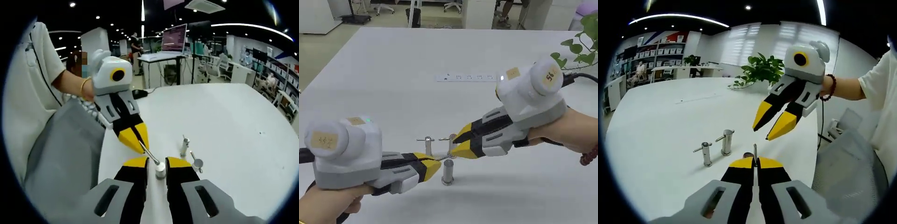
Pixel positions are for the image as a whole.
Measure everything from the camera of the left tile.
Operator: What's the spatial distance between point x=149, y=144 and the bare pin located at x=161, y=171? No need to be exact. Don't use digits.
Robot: Twelve centimetres.
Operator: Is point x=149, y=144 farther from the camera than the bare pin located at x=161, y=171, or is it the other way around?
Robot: Point x=149, y=144.
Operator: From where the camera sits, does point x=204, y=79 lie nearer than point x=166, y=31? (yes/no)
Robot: No.
